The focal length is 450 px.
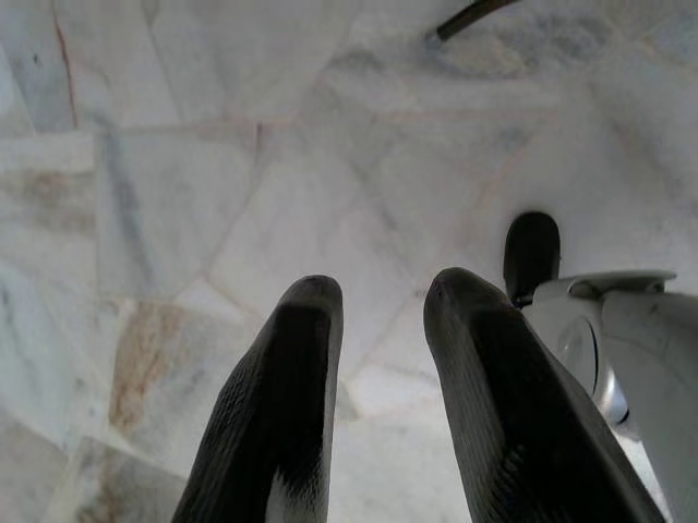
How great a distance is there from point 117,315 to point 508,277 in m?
0.726

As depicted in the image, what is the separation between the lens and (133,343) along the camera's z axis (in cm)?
85.1

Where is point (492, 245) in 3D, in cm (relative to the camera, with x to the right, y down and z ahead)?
(19.3, -2.2, 63.3)

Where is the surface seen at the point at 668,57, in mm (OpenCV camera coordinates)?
(394, -260, 561)

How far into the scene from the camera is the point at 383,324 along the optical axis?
68.9cm

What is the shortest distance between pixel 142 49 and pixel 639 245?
89.5 centimetres

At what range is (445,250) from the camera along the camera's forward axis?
65.3 centimetres

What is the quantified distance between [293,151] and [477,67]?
302 mm

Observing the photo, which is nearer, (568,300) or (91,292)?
(568,300)

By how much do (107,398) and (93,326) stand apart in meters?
0.147

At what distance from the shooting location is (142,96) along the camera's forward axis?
826 millimetres

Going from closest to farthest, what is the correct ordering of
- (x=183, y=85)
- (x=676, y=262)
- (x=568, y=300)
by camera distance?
(x=568, y=300)
(x=676, y=262)
(x=183, y=85)

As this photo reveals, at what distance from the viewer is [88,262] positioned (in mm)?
871

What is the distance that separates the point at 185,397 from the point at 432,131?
64.5cm

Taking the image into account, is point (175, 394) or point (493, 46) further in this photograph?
point (175, 394)

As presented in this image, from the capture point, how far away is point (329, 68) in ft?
2.243

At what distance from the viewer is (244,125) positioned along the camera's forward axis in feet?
2.437

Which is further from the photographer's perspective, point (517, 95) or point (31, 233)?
point (31, 233)

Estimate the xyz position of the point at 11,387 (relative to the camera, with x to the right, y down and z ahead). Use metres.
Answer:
(-0.755, 0.275, 0.954)

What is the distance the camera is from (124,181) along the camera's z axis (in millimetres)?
843

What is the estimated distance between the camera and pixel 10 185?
2.999ft

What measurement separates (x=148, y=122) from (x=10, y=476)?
33.23 inches

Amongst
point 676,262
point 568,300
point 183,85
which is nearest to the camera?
point 568,300
